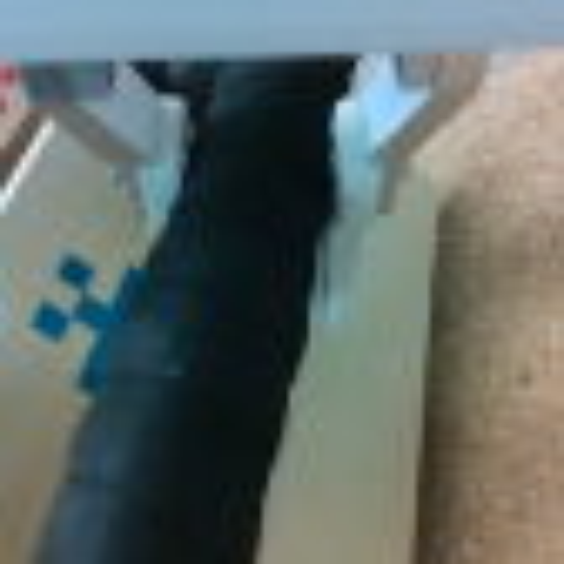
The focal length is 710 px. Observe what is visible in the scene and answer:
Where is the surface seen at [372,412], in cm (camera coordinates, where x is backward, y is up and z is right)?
(-24.5, -4.5, 2.9)

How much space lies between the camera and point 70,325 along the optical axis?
0.498 ft

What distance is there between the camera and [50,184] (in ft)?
0.516

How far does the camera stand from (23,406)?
0.463 feet

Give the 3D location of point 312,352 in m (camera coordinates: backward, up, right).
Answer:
(-0.222, -0.022, 0.007)

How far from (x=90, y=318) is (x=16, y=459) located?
33 mm

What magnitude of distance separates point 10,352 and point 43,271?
0.74 inches

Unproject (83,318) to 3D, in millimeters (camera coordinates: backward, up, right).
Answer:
(-154, -8, -45)

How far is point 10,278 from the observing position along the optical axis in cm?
14.6

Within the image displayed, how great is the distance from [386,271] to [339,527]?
0.348 feet

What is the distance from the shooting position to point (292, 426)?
20.5 centimetres

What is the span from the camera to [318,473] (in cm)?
21.1

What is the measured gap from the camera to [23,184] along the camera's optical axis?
152 mm

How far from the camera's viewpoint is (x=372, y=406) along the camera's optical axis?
0.246 metres

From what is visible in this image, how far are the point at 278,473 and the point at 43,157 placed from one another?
0.337 ft

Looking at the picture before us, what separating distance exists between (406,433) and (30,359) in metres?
0.156

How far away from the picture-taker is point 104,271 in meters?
0.162

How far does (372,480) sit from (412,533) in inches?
1.19
